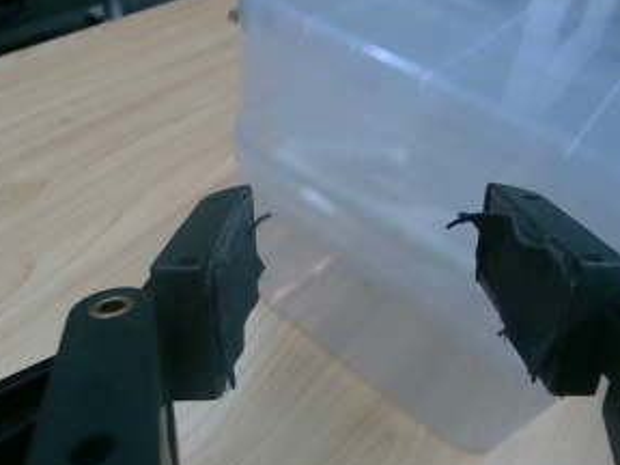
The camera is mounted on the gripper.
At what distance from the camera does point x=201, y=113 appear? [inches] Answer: roughly 16.2 inches
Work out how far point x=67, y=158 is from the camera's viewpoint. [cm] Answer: roughly 36.2 centimeters
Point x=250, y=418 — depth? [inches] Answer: roughly 9.5 inches
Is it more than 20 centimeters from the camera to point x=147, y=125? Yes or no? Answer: yes
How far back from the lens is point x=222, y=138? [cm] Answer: roughly 38.9 centimeters
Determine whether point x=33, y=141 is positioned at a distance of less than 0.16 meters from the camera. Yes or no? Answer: no
